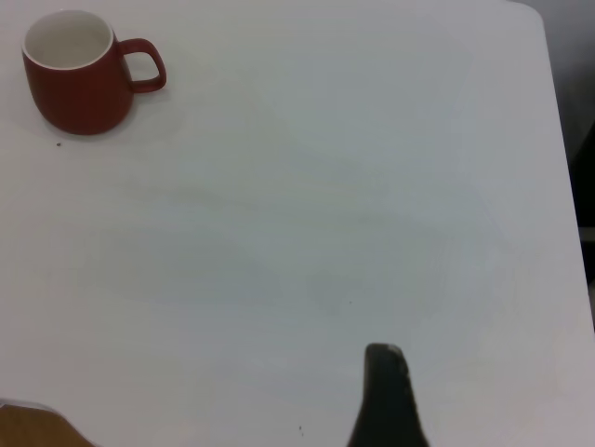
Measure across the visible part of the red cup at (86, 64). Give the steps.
Actual size ≈ 10.1 cm
Endpoints: (37, 106), (117, 39)
Size in the image = sqrt((117 - 37)^2 + (106 - 39)^2) = 104 px
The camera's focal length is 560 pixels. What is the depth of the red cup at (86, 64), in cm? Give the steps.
Distance = focal length * actual size / size in the image = 560 * 10.1 / 104 = 54.4 cm
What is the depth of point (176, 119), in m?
0.588
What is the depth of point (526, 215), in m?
0.559
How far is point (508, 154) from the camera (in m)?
0.596
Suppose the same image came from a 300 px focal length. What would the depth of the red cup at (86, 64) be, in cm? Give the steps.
Distance = focal length * actual size / size in the image = 300 * 10.1 / 104 = 29.1 cm
